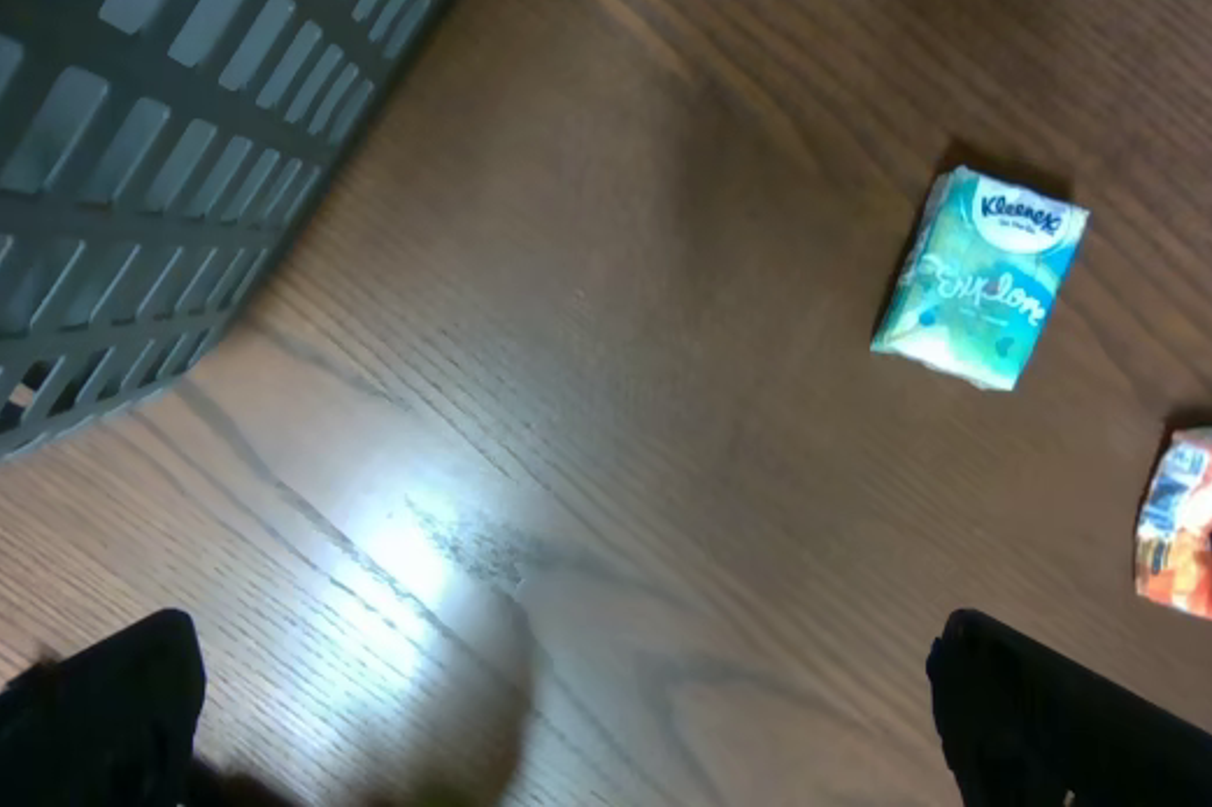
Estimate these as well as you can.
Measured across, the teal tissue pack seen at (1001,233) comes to 2.1 inches.
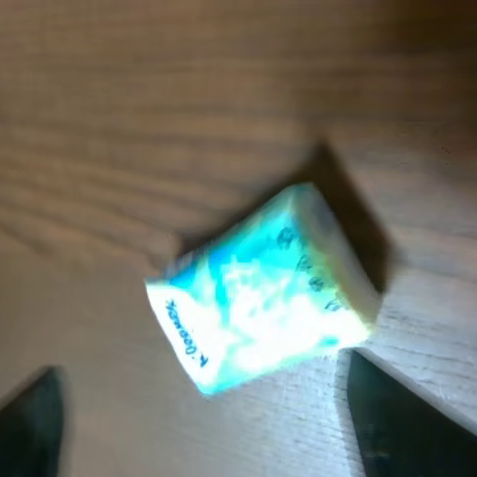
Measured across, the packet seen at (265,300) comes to 1.9 inches.
